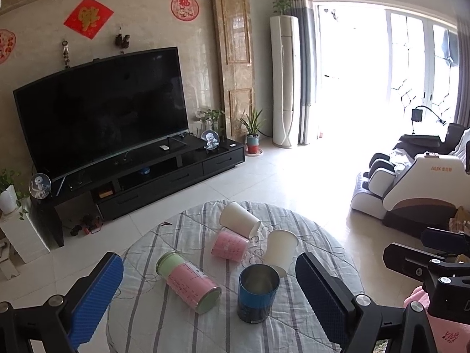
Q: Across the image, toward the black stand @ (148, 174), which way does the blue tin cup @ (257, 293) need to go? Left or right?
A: left
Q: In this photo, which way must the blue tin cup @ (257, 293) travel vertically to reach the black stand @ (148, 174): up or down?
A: up
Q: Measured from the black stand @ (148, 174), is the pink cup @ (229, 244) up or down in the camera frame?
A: down
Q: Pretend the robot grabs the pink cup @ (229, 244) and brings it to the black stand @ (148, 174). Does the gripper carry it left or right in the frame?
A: left
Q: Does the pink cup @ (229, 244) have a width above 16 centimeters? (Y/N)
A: N.
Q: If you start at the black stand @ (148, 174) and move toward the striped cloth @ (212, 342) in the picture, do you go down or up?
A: down
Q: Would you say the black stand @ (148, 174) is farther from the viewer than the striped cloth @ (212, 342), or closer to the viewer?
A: farther
